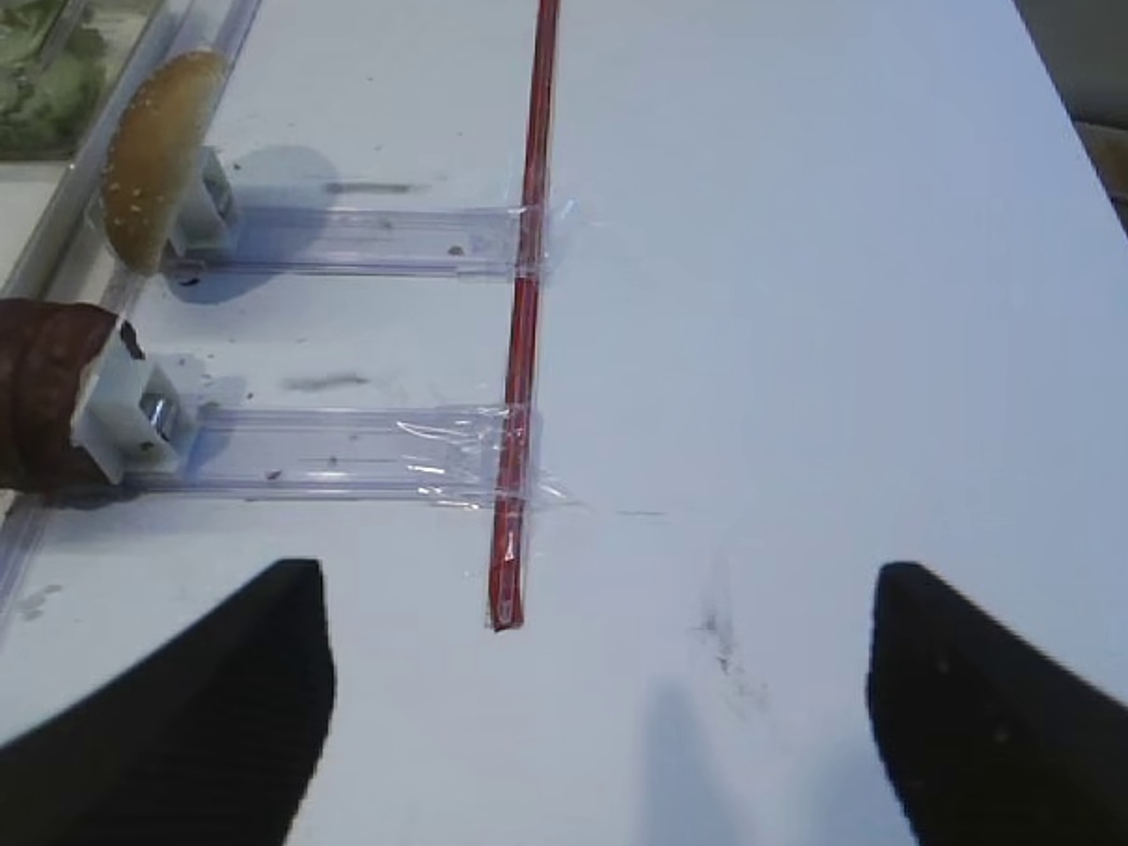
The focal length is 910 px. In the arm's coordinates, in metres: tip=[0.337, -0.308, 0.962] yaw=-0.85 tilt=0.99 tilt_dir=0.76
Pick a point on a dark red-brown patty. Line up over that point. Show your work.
Dark red-brown patty: pixel (47, 407)
Spot straight below the gripper: (626, 843)
Gap right in the picture ~ -0.177 m
Gap up in the picture ~ 0.114 m
Picture right, in the arm's axes = (cos(yaw), sin(yaw)) = (cos(-0.85), sin(-0.85)) = (0.660, -0.751)
Picture up, in the arm's axes = (-sin(yaw), cos(yaw)) = (0.751, 0.660)
Move = gap right * picture right + gap up * picture up = -0.177 * (0.660, -0.751) + 0.114 * (0.751, 0.660) = (-0.031, 0.208) m
Goal = tip + move = (0.337, -0.308) + (-0.031, 0.208) = (0.306, -0.100) m
Distance to move = sqrt((-0.031)**2 + 0.208**2) = 0.210 m
Lined up already (within 0.02 m)? 0.210 >= 0.02, so no
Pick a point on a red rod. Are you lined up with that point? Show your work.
Red rod: pixel (532, 274)
Spot straight below the gripper: (626, 843)
Gap right in the picture ~ -0.039 m
Gap up in the picture ~ 0.221 m
Picture right, in the arm's axes = (cos(yaw), sin(yaw)) = (cos(-0.85), sin(-0.85)) = (0.660, -0.751)
Picture up, in the arm's axes = (-sin(yaw), cos(yaw)) = (0.751, 0.660)
Move = gap right * picture right + gap up * picture up = -0.039 * (0.660, -0.751) + 0.221 * (0.751, 0.660) = (0.140, 0.175) m
Goal = tip + move = (0.337, -0.308) + (0.140, 0.175) = (0.477, -0.133) m
Distance to move = sqrt(0.140**2 + 0.175**2) = 0.224 m
Lined up (within 0.02 m)? 0.224 >= 0.02, so no
